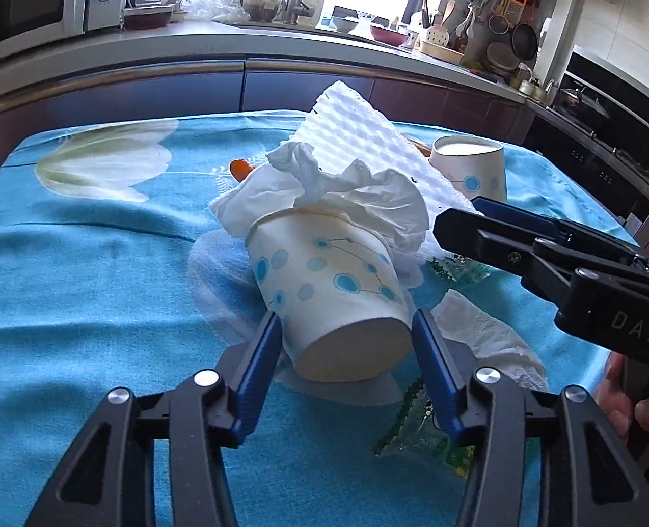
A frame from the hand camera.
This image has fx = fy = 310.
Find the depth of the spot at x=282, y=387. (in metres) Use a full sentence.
The depth of the spot at x=282, y=387 is 0.135 m.
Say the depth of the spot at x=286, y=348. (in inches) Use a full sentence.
The spot at x=286, y=348 sits 5.0 in from the camera.
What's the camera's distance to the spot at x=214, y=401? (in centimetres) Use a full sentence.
The range from the camera to the spot at x=214, y=401 is 7.4 cm.
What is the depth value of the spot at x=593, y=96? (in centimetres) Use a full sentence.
Along the camera's viewing axis, the spot at x=593, y=96 is 104.2 cm out.
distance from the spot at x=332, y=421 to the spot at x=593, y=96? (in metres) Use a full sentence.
A straight line from the spot at x=332, y=421 to the spot at x=593, y=96 would be 1.963 m long.
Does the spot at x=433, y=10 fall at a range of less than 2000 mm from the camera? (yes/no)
Yes.
